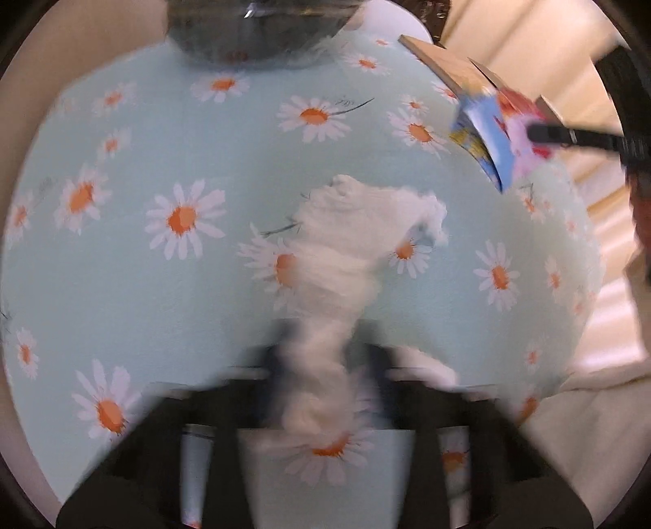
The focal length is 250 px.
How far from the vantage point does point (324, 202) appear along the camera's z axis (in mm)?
150

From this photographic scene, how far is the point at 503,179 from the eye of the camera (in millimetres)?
130

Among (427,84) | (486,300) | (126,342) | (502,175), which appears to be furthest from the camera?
(427,84)

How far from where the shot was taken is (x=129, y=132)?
0.438ft

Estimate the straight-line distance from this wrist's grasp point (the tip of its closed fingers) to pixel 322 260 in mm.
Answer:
38

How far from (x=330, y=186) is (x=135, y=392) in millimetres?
171

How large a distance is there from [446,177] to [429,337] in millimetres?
137

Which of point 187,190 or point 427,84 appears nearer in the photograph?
point 187,190

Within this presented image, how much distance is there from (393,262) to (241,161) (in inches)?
4.61

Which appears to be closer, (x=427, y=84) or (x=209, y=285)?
(x=209, y=285)

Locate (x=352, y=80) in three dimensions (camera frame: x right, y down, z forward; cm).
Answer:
(2.9, -19.1, 20.8)

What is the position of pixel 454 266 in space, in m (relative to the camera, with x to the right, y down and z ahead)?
(0.093, 0.001, 0.164)

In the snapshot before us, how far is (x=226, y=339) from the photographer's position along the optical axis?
0.115 meters

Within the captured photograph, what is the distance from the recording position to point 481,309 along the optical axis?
159 millimetres

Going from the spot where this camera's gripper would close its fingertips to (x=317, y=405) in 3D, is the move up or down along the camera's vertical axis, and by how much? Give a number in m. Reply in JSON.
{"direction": "down", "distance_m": 0.030}

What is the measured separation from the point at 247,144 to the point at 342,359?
14.7 cm

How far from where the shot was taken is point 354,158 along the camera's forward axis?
17.0 cm

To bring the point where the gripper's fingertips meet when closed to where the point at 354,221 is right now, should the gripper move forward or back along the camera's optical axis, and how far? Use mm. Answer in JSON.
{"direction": "forward", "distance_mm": 21}

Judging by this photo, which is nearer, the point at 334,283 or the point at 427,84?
the point at 334,283

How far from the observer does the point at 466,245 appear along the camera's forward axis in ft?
0.567

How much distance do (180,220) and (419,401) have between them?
14.4 centimetres

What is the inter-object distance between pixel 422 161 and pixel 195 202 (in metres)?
0.177

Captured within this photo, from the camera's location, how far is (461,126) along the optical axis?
12.9cm

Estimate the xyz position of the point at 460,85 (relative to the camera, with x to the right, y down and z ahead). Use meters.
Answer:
(0.199, -0.264, 0.257)

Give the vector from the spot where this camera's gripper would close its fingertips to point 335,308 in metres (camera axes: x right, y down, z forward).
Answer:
(0.005, -0.012, -0.002)

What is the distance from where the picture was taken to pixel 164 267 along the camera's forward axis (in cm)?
11.7

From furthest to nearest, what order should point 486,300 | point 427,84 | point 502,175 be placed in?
point 427,84 → point 486,300 → point 502,175
